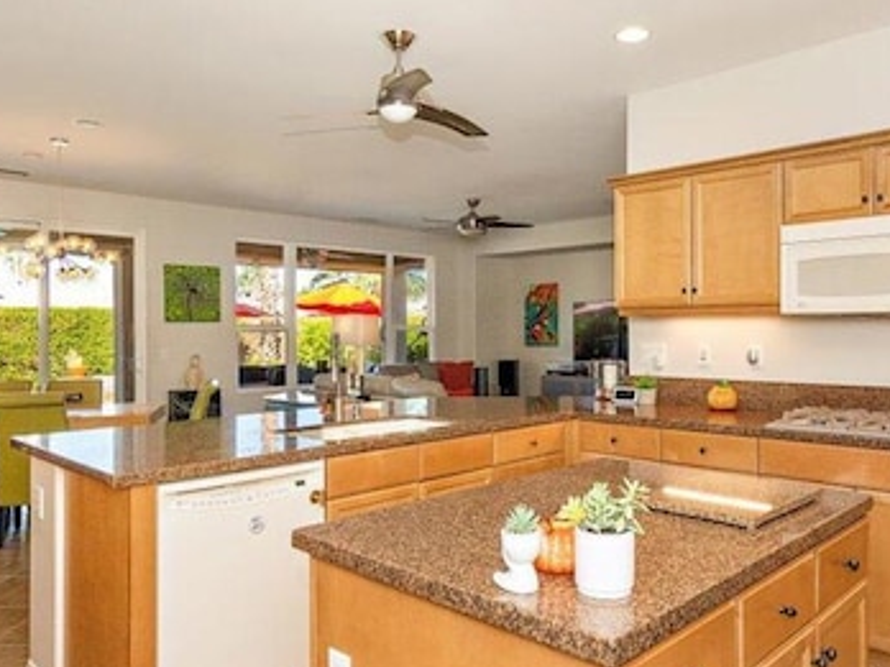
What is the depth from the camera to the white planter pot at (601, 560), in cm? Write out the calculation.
Edges: (605, 532), (605, 601)
Actual size across the line of sight ≈ 10.8 cm
Size in pixels = 601 - 532 = 69 px
Focal length ≈ 760 px
Depth = focal length × actual size / size in pixels = 760 × 10.8 / 69 = 119.0 cm
